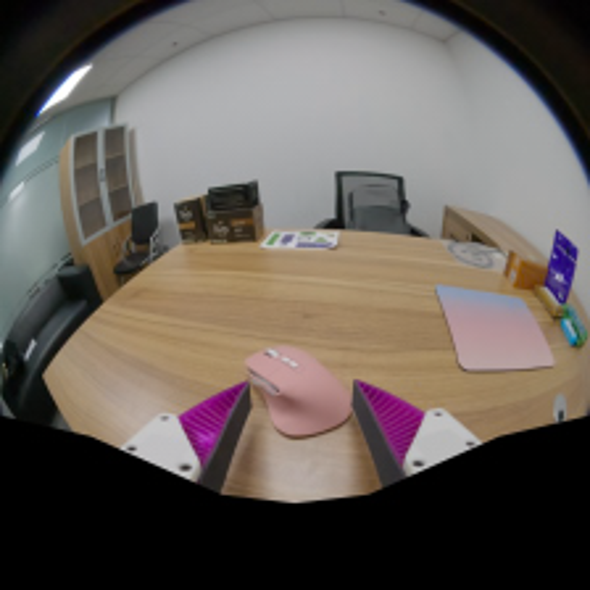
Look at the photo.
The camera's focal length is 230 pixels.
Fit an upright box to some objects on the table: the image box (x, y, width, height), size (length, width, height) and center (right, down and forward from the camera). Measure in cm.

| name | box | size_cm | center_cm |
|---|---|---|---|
| pink computer mouse | [245, 345, 108, 92] | [9.7, 7.0, 4.1] | [0.2, 9.3, 21.3] |

